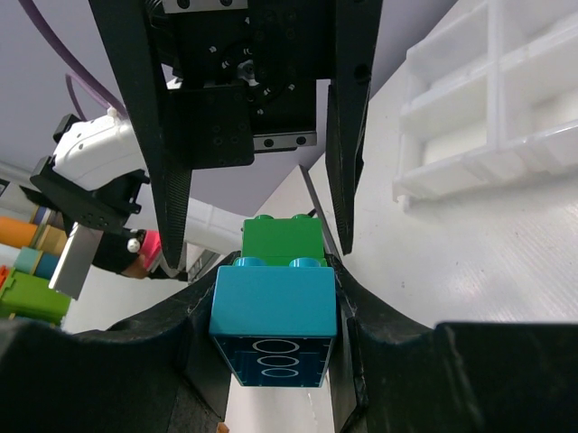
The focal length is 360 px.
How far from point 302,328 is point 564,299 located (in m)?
0.372

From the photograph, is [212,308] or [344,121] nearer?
[212,308]

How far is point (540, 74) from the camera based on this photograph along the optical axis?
40.1cm

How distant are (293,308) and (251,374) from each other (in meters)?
0.045

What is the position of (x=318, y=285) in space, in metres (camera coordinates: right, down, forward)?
(0.006, 0.019, 0.094)

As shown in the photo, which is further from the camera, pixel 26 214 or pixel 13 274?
pixel 26 214

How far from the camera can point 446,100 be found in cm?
47.0

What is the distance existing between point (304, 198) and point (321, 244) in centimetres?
64.5

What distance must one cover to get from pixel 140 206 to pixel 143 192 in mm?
19

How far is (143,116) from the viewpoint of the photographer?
0.154 m

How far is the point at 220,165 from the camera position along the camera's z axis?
0.217 m

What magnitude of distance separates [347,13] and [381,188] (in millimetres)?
479

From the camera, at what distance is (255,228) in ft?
0.460

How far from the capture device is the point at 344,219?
162 millimetres

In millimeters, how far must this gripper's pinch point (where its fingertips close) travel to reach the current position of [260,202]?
777

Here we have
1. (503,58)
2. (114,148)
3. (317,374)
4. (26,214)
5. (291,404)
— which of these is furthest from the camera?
(26,214)

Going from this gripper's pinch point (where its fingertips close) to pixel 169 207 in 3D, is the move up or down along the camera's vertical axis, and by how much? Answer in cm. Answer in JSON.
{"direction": "up", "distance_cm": 2.2}

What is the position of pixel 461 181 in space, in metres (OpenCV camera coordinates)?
(0.213, -0.043, 0.453)

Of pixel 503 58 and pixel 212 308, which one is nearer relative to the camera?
pixel 212 308

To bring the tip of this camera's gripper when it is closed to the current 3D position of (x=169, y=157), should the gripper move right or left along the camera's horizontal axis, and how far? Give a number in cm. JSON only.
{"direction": "left", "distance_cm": 5.4}

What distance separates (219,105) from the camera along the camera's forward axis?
0.630ft

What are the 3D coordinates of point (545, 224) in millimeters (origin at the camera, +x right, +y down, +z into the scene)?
(273, 10, 383)

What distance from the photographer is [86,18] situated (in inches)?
23.26

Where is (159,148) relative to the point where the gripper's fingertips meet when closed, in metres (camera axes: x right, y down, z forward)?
(-0.055, -0.048, 0.007)

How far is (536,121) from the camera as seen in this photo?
1.421ft

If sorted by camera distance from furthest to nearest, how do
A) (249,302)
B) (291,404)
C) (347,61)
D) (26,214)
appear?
(26,214)
(291,404)
(347,61)
(249,302)

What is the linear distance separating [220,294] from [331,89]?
0.384ft
